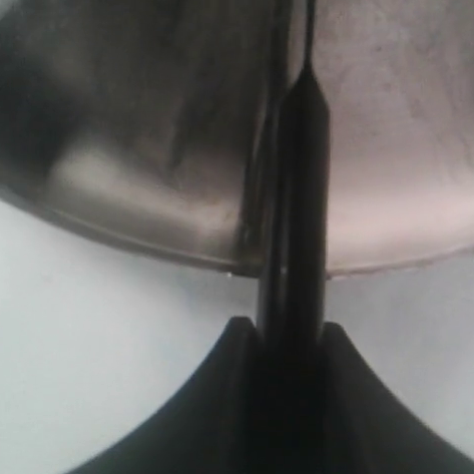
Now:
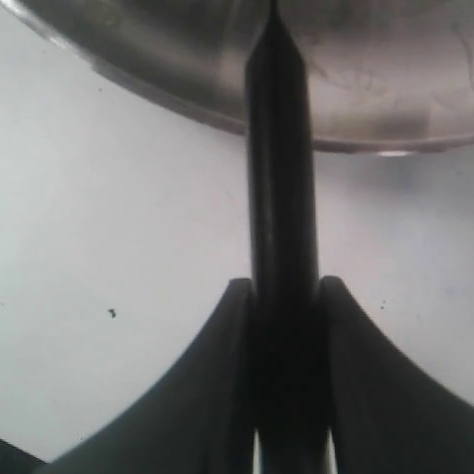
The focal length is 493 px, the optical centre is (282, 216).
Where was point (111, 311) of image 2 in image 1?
out of view
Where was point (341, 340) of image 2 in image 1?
on the gripper
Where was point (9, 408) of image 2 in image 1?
out of view
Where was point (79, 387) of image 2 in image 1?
out of view
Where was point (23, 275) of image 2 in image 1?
out of view
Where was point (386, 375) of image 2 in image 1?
on the gripper
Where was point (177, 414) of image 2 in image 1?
on the gripper
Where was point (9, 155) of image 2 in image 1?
out of view
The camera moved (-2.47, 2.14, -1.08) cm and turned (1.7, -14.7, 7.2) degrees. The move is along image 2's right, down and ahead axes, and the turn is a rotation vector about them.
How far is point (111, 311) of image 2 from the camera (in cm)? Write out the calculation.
Match in image 1: out of view, so can't triangulate
Estimated depth ≈ 17.5 cm
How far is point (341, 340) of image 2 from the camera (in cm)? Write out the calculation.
Match in image 1: it moves with the camera, so can't triangulate
Estimated depth ≈ 8.6 cm
